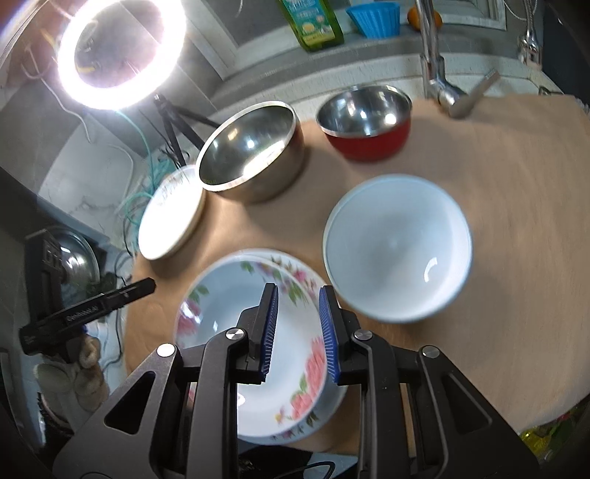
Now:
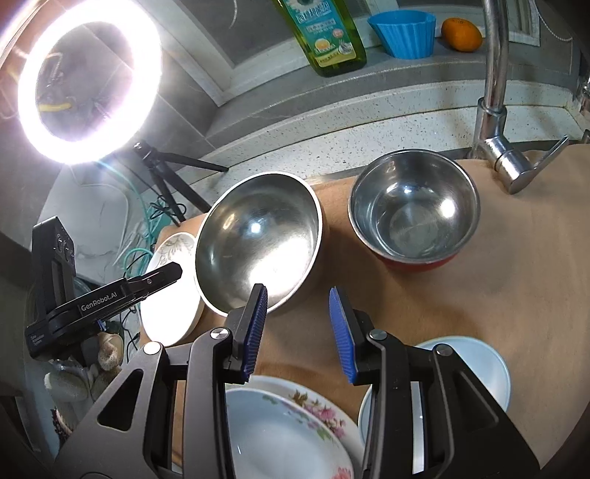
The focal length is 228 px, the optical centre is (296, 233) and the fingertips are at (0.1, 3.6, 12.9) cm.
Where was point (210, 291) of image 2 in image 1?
[211, 177]
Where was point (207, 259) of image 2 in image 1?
[211, 157]
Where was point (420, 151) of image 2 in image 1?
[370, 87]
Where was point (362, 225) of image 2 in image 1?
[329, 125]
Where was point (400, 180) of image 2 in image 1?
[358, 108]
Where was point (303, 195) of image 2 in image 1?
[286, 121]
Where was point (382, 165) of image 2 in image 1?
[343, 96]
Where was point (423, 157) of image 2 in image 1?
[374, 89]
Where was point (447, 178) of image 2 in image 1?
[391, 102]
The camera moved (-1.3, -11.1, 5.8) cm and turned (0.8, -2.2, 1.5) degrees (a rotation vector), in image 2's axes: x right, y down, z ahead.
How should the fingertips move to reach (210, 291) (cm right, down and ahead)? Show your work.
Same point in image 1: (211, 177)
Lens distortion: too large to triangulate
Depth ≈ 20.5 cm
Right of the camera ≈ -8.3 cm
Down from the camera ≈ 5.6 cm
From the fingertips = (right, down, depth) − fingertips = (-8.3, 5.6, 20.5) − (0.1, 3.6, 12.9) = (-8.4, 2.0, 7.6) cm
Would closing now pinch that exact spot? no
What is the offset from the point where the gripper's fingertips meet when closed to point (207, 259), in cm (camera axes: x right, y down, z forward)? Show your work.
Same point in image 1: (211, 157)
Lens distortion: too large to triangulate
Depth ≈ 22.8 cm
Right of the camera ≈ -9.4 cm
Down from the camera ≈ 2.7 cm
From the fingertips = (right, down, depth) − fingertips = (-9.4, 2.7, 22.8) − (0.1, 3.6, 12.9) = (-9.5, -0.9, 9.9) cm
Would closing now pinch that exact spot? no
